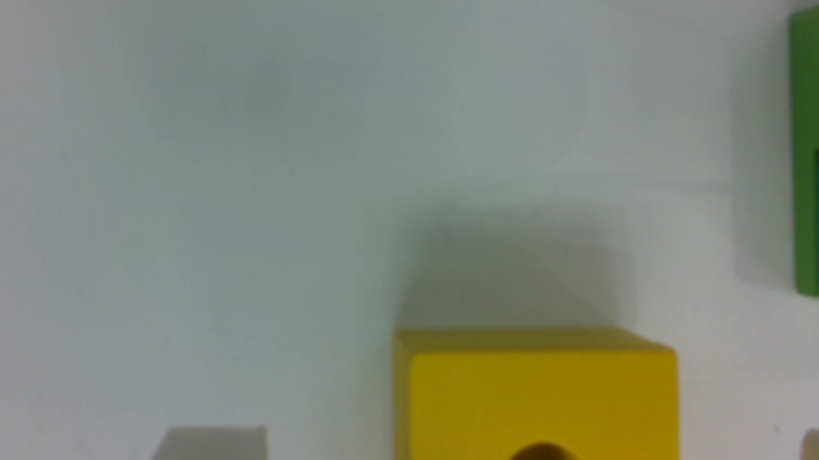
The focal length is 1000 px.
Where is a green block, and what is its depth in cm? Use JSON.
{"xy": [807, 83], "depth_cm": 17.4}
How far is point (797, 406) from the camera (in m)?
0.175
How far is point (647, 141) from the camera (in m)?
0.174
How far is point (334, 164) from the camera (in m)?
0.173
